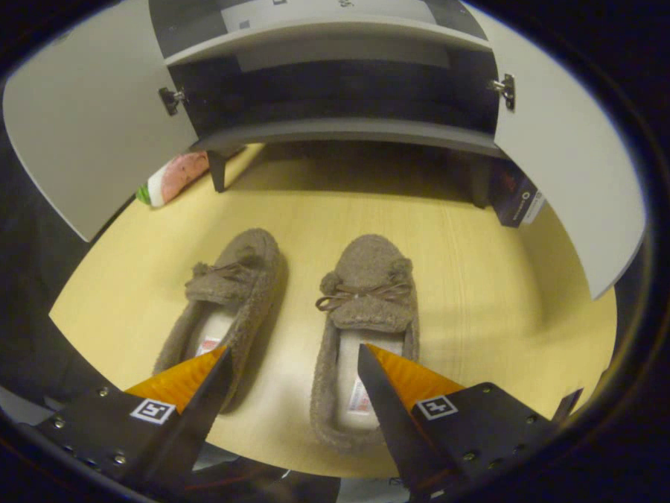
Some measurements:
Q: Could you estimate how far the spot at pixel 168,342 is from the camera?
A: 0.172 m
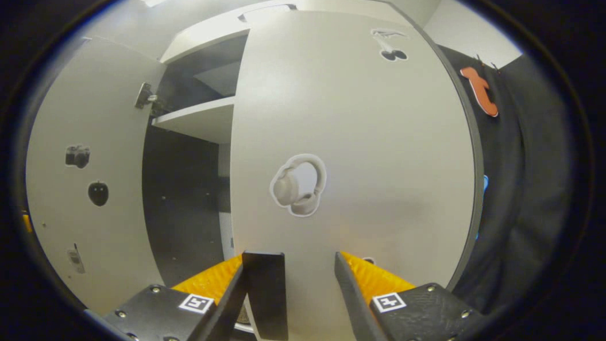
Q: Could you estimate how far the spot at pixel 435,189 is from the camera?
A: 0.143 m
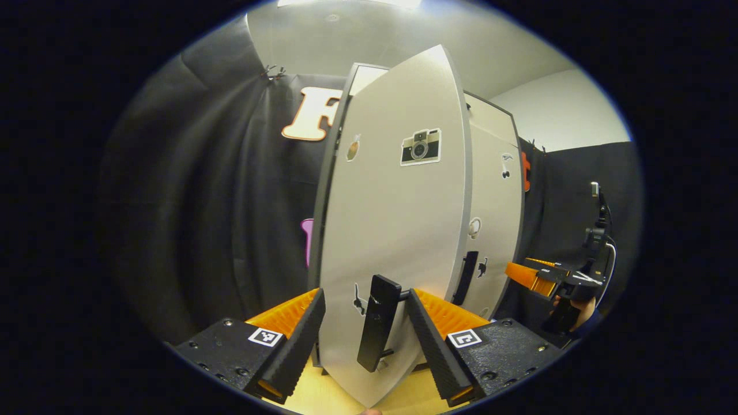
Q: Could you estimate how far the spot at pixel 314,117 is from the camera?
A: 0.614 m
